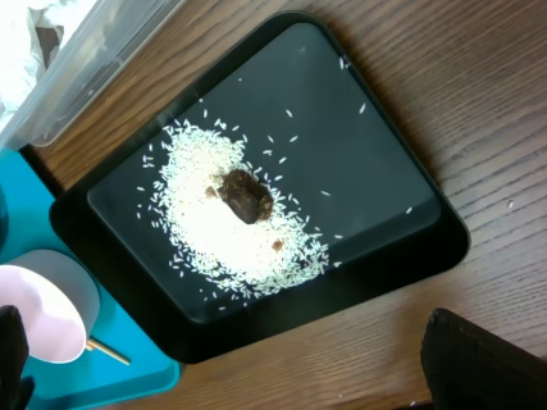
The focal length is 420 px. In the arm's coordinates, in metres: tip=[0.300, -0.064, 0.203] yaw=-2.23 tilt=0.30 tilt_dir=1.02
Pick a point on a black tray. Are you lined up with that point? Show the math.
Black tray: at (283, 72)
Going straight down, the gripper lands at: (316, 97)
Error right in the image ≈ -0.023 m
Error up in the image ≈ 0.015 m
Image right, in the arm's axes = (cos(yaw), sin(yaw)) = (cos(-2.23), sin(-2.23)) = (-0.612, -0.790)
Image up, in the arm's axes = (-sin(yaw), cos(yaw)) = (0.790, -0.612)
Move = error right × image right + error up × image up = -0.023 × (-0.612, -0.790) + 0.015 × (0.790, -0.612) = (0.026, 0.009) m
New position = tip + move = (0.300, -0.064) + (0.026, 0.009) = (0.326, -0.055) m
Distance to move = √(0.026² + 0.009²) = 0.028 m
Lined up (within 0.02 m)? 0.028 ≥ 0.02, so no
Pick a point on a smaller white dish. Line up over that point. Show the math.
Smaller white dish: at (41, 283)
Going straight down, the gripper lands at: (316, 97)
Error right in the image ≈ -0.222 m
Error up in the image ≈ -0.179 m
Image right, in the arm's axes = (cos(yaw), sin(yaw)) = (cos(-2.23), sin(-2.23)) = (-0.612, -0.790)
Image up, in the arm's axes = (-sin(yaw), cos(yaw)) = (0.790, -0.612)
Move = error right × image right + error up × image up = -0.222 × (-0.612, -0.790) + (-0.179) × (0.790, -0.612) = (-0.006, 0.285) m
New position = tip + move = (0.300, -0.064) + (-0.006, 0.285) = (0.294, 0.221) m
Distance to move = √((-0.006)² + 0.285²) = 0.285 m
Lined up before the move (within 0.02 m)? 0.285 ≥ 0.02, so no
